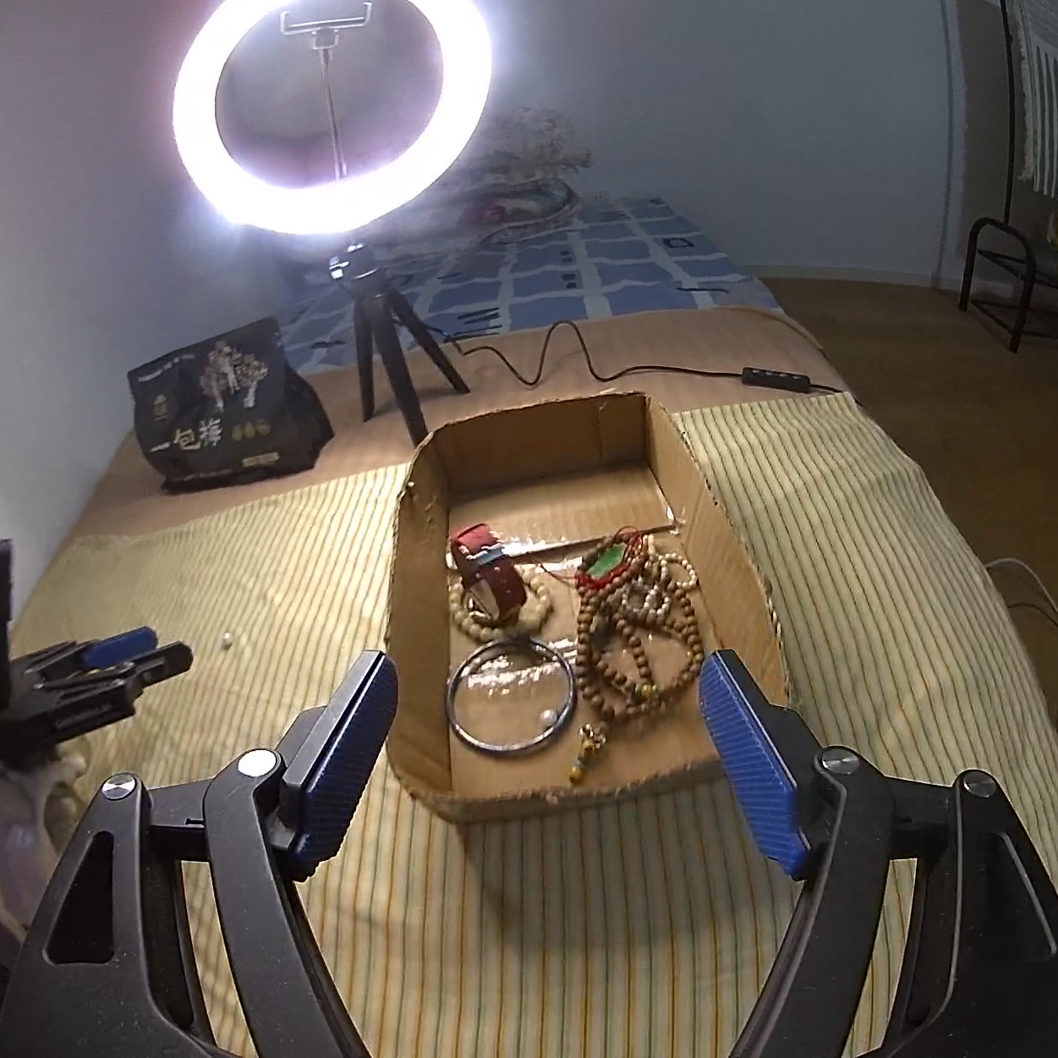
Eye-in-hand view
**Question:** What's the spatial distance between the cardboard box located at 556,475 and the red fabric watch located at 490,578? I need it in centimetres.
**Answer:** 14.4 centimetres

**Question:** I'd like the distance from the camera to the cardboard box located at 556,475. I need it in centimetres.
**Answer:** 39.4 centimetres

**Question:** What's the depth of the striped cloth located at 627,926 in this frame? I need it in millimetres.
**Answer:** 176 millimetres

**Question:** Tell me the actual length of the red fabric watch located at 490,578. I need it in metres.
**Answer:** 0.057 metres

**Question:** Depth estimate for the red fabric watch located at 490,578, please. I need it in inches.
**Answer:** 10.6 inches

